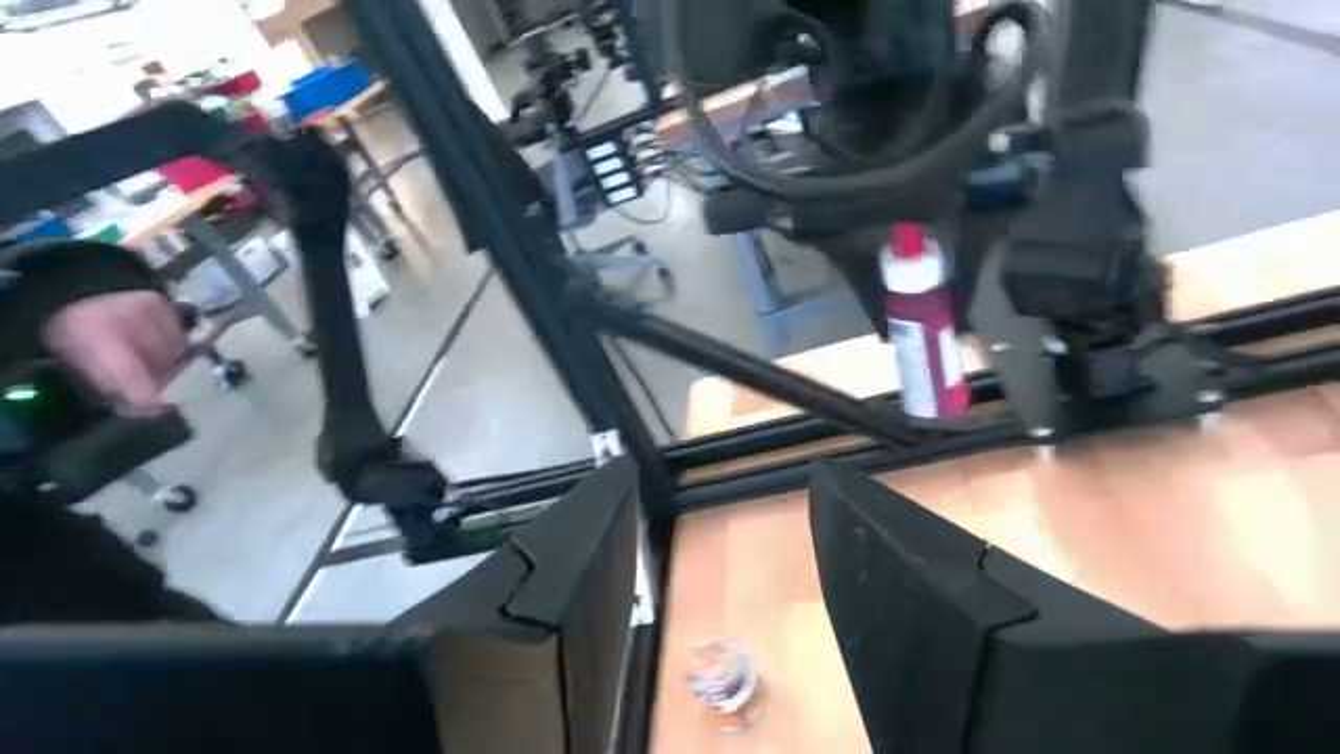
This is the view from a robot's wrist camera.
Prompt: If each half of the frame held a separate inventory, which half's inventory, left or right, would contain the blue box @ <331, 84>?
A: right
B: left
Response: B

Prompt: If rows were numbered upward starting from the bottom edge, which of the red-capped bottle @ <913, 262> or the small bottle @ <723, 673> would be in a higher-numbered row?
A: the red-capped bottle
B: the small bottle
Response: A

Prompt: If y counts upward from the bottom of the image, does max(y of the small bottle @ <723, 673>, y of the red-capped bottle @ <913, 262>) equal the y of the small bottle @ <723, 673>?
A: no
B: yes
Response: A

